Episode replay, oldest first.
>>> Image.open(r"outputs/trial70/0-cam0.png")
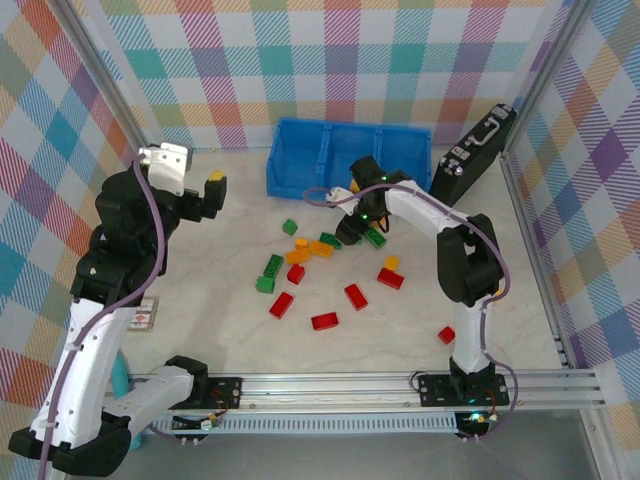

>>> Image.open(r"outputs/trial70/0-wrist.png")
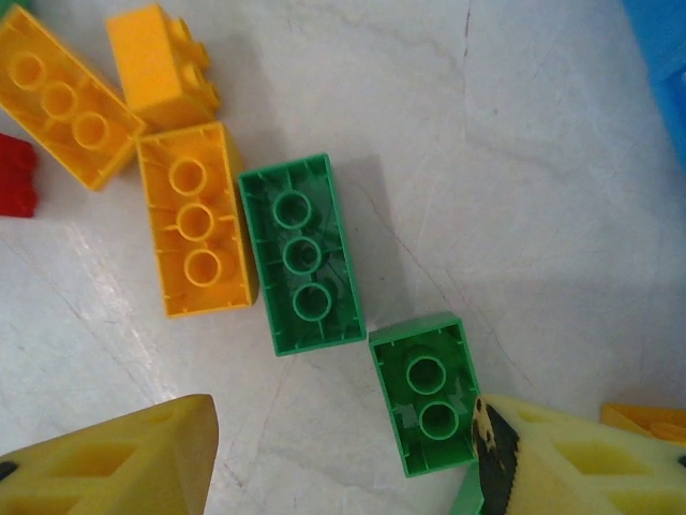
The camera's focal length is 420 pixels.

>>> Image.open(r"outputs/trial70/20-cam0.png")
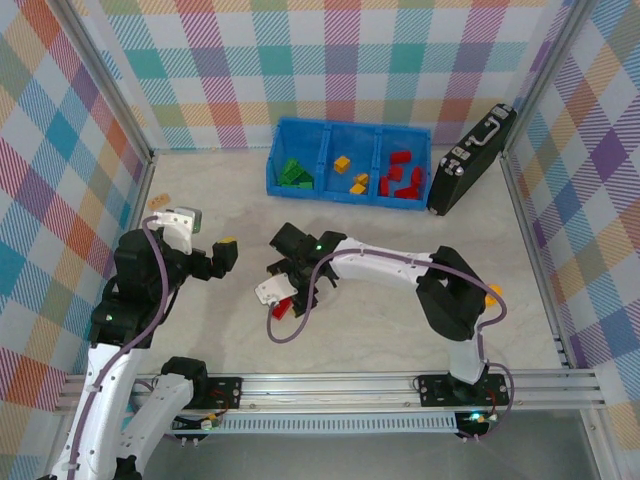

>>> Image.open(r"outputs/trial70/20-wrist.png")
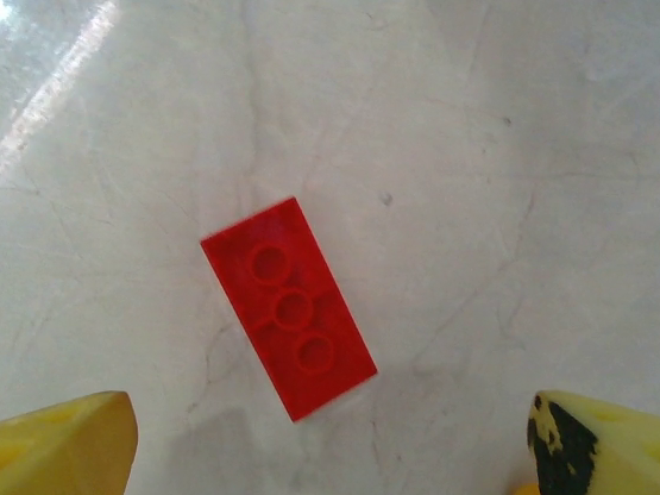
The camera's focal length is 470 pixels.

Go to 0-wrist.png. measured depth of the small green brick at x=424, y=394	14.4 cm
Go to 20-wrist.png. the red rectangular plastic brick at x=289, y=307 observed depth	14.3 cm
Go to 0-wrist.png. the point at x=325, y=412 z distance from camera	16.6 cm
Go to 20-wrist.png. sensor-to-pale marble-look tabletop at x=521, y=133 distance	18.9 cm
